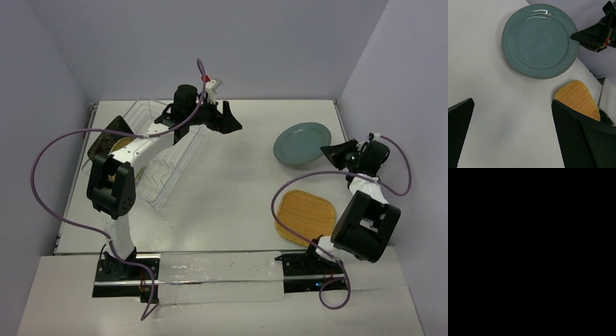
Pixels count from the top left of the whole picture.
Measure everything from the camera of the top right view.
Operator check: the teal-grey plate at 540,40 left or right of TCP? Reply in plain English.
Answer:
The teal-grey plate at 540,40 is positioned to the gripper's right.
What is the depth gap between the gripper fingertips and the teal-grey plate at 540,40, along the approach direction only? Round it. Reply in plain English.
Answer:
Projected onto the approach axis, the distance from the fingertips to the teal-grey plate at 540,40 comes to 27 cm.
